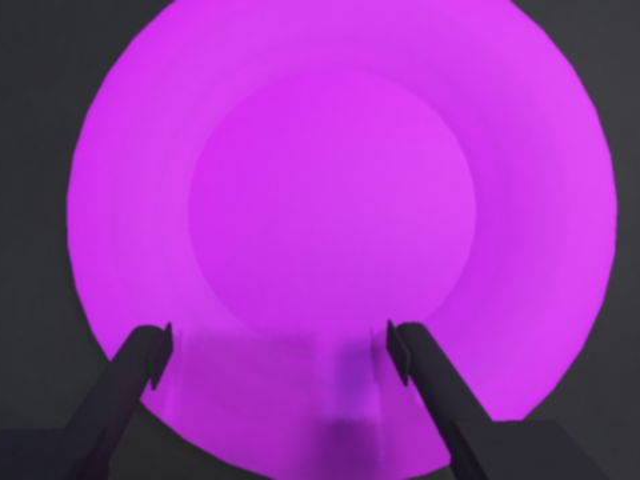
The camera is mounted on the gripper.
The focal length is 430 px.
Could you estimate how far the plate at (340, 220) is from the camera?
=> 18.0 cm
Taking 10 cm as the threshold, is pixel (558, 182) beyond it from the camera? (Y/N)
=> Y
Report the depth value at pixel (35, 290).
=> 18.1 cm
distance camera pixel (35, 102)
=> 18.9 cm
dist the plate at (340, 220) to pixel (163, 16)?
=> 11.2 cm
From the camera, how far is pixel (304, 291)?
=> 17.7 cm
depth from camera for pixel (476, 67)
=> 17.7 cm
